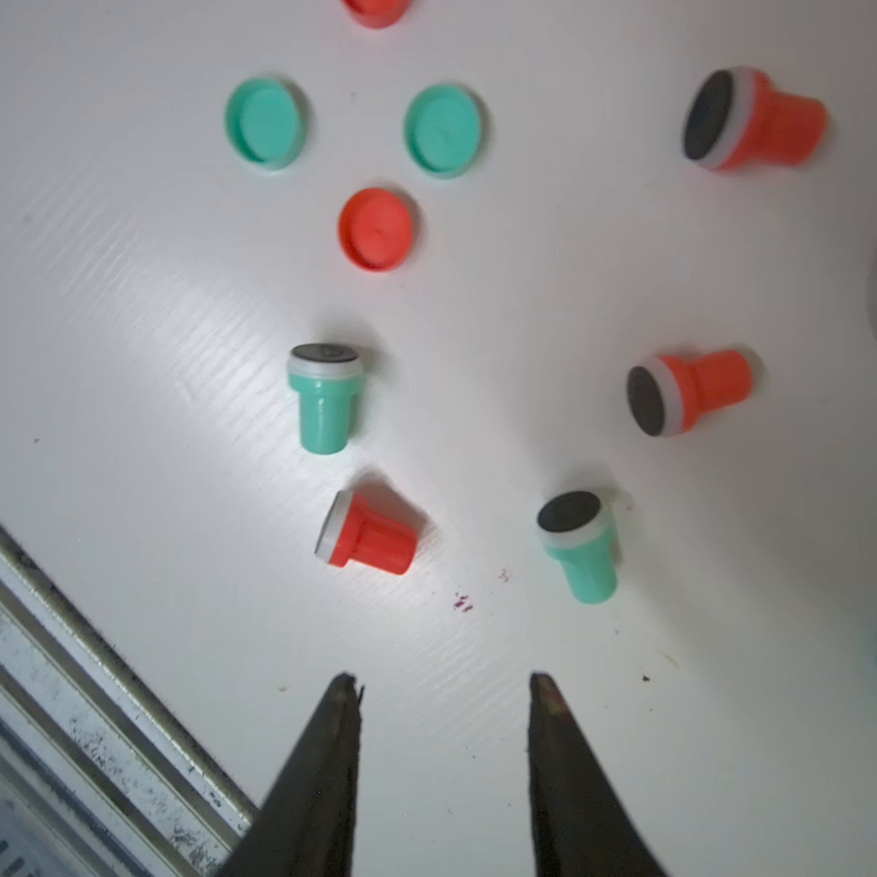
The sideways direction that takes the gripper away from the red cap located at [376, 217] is right.
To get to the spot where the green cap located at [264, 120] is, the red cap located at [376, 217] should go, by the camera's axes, 4.0 cm left, 3.2 cm up and 0.2 cm back.
